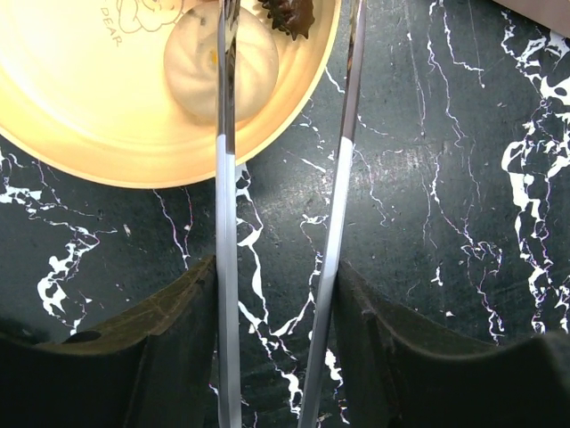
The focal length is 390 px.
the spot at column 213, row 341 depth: 124 millimeters.
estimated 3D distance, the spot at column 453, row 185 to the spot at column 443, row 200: 12 millimeters.
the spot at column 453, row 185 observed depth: 262 millimeters.
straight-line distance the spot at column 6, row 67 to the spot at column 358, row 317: 217 millimeters.
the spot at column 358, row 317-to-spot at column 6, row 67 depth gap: 104 millimeters.
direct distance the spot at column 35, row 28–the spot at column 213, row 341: 189 millimeters.
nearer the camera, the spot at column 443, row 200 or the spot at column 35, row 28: The spot at column 35, row 28.
